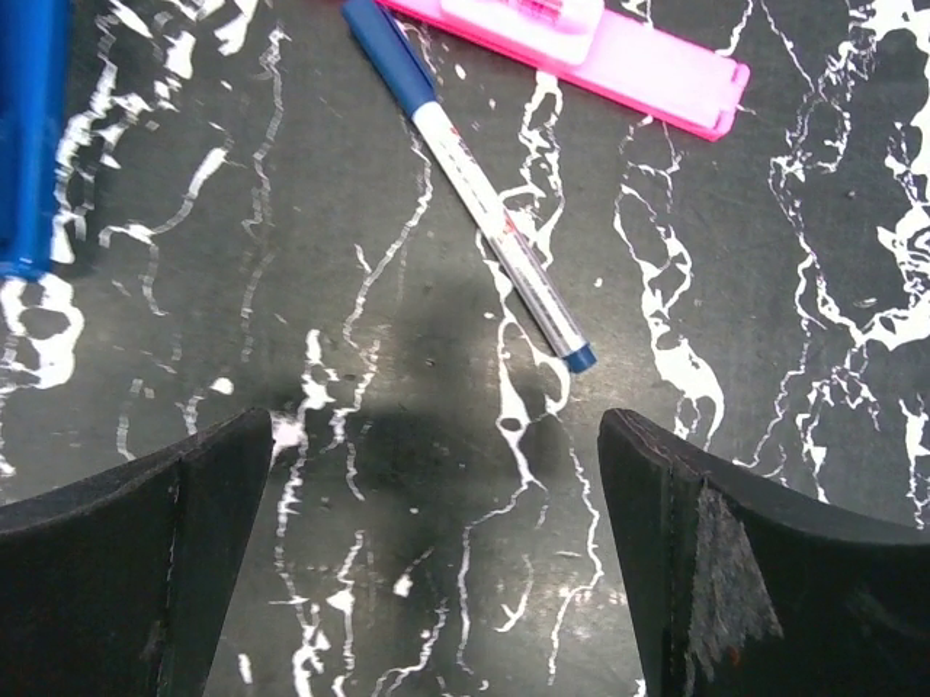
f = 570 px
distance, fingertips to the blue pen located at (x=375, y=29) (centimetres): 12.7
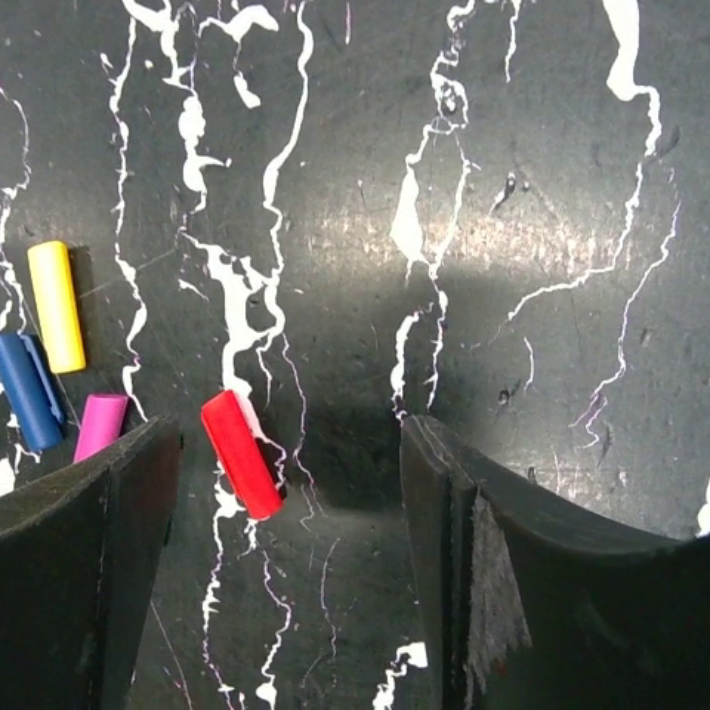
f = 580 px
distance, fingertips to the red pen cap located at (x=222, y=417) (centimetres): 3.8
